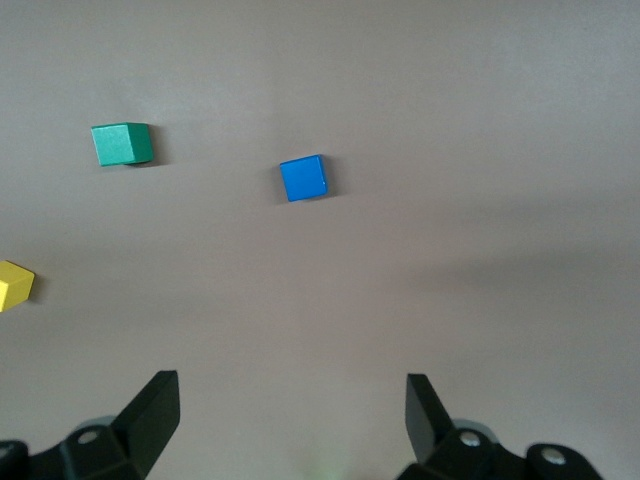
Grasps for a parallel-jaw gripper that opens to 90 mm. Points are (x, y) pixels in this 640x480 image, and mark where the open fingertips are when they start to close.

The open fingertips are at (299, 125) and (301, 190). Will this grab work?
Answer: No

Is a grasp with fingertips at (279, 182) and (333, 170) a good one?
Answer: Yes

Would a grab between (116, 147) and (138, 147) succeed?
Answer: No

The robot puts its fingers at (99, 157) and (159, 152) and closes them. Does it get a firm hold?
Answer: Yes

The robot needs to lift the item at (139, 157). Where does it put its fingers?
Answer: [[113, 121], [124, 168]]

